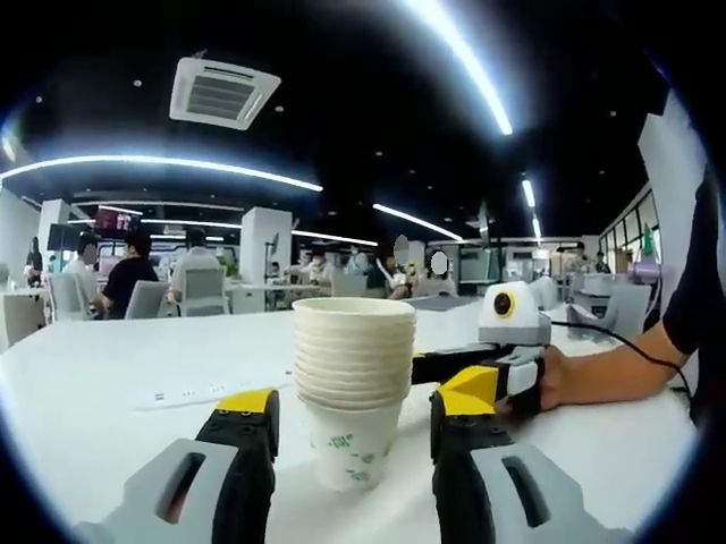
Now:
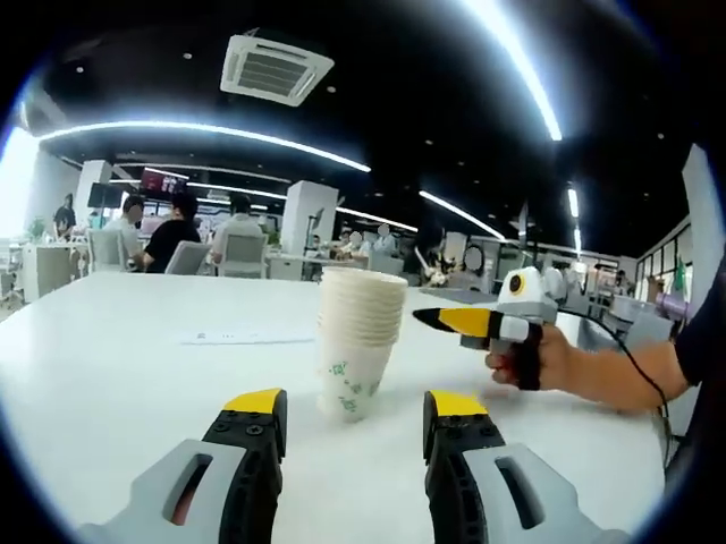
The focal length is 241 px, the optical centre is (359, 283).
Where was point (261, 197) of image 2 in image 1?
[216, 228]
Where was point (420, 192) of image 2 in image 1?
[373, 205]
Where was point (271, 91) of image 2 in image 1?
[220, 115]
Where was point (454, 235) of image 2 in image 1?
[413, 243]
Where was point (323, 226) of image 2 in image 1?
[281, 251]
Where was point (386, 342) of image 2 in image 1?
[395, 399]
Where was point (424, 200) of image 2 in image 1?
[379, 212]
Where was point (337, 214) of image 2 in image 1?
[293, 238]
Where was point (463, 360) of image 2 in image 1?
hidden
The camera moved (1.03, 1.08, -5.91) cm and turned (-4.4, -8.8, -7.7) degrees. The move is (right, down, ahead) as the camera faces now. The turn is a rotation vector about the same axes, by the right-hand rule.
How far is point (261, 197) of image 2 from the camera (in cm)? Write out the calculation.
Match in image 1: (216, 228)
Lens distortion: too large to triangulate
Estimated depth ~ 579.0 cm
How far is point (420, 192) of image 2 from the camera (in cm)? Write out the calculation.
Match in image 1: (373, 205)
Lens distortion: too large to triangulate
Estimated depth ~ 491.2 cm
